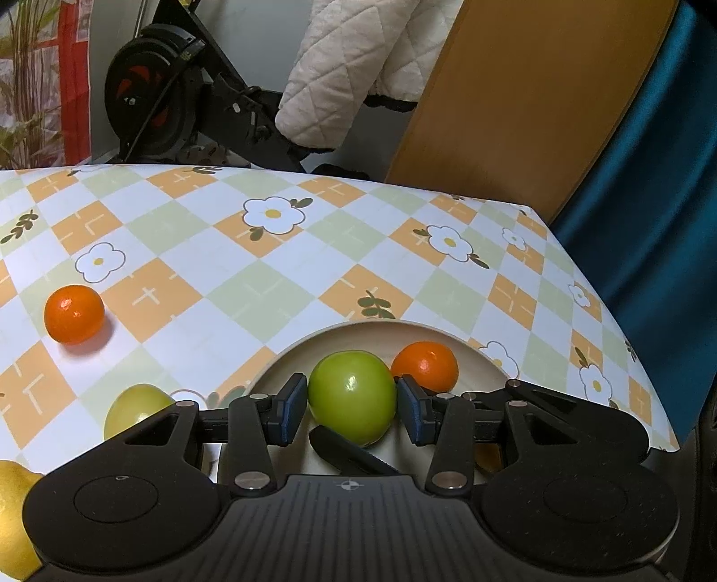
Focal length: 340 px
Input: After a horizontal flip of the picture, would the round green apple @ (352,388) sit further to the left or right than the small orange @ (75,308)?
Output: Left.
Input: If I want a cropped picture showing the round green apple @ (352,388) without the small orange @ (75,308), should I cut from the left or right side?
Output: Left.
